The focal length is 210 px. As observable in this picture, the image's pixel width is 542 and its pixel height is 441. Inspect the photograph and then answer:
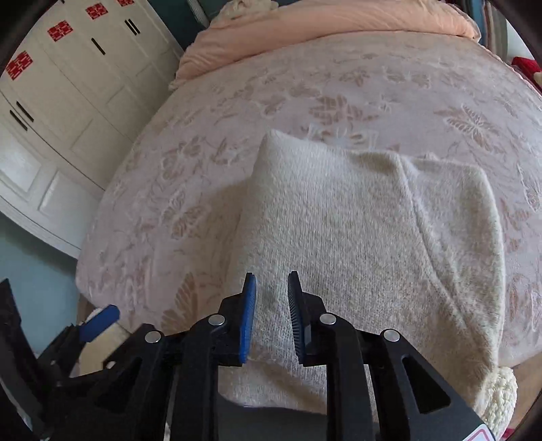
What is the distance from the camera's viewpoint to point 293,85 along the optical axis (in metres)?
0.410

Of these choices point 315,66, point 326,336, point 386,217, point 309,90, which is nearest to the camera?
point 326,336

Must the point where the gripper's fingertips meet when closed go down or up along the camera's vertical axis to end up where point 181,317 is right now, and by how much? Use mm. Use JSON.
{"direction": "down", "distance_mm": 79}

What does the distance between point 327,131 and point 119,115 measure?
1.495 meters

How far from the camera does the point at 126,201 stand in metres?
0.434

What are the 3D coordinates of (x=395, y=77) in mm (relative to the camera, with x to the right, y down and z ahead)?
(275, -335, 315)

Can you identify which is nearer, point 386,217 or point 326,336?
point 326,336

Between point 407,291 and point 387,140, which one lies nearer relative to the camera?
point 407,291

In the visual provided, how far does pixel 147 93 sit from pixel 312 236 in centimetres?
183.3

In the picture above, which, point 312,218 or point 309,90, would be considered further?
point 309,90

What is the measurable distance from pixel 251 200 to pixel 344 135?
197 millimetres

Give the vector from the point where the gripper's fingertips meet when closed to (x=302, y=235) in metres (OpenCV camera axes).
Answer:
(0.021, -0.031, 0.021)

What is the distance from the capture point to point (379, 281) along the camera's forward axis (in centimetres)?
12.5

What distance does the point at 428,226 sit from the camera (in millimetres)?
129

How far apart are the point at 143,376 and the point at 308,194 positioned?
158 mm

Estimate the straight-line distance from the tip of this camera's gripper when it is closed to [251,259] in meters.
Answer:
0.033

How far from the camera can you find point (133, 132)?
116.4 cm

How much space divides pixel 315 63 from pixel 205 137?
377 mm

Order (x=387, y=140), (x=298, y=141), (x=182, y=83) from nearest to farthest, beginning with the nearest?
1. (x=298, y=141)
2. (x=387, y=140)
3. (x=182, y=83)

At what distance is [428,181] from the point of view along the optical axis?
0.472 ft

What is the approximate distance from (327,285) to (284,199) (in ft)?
0.248

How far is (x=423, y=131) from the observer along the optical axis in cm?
23.3

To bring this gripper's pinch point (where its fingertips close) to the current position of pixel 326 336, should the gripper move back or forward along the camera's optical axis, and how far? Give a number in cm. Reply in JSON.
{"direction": "back", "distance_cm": 5.7}

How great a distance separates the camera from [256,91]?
0.460m

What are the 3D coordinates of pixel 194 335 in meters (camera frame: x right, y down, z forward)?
(-0.029, 0.040, 0.066)

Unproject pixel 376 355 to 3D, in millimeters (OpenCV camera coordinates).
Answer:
(40, 49, 62)

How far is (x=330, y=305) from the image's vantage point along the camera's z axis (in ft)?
0.415
